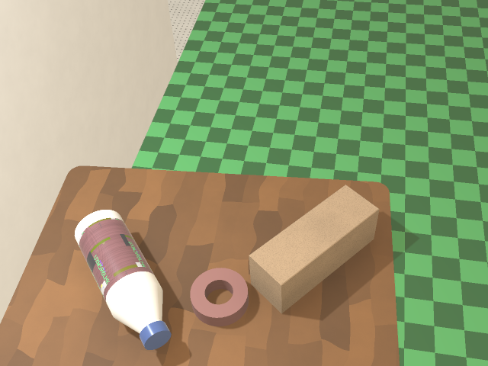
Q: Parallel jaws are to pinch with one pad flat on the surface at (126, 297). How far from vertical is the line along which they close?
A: 33 deg.
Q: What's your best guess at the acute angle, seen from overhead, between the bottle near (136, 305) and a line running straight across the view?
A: 60 deg.
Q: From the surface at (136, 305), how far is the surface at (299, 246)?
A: 184 mm.
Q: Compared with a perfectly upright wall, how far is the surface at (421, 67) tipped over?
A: 90 deg.
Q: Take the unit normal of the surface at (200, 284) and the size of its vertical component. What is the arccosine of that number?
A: 0 deg.
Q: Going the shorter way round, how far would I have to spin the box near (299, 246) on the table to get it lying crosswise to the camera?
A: 40 deg.
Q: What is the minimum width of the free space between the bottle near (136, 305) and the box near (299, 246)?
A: 99 mm.
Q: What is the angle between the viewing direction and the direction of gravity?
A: 43 deg.
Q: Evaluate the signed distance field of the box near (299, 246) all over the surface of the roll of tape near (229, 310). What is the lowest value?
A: 9 mm.
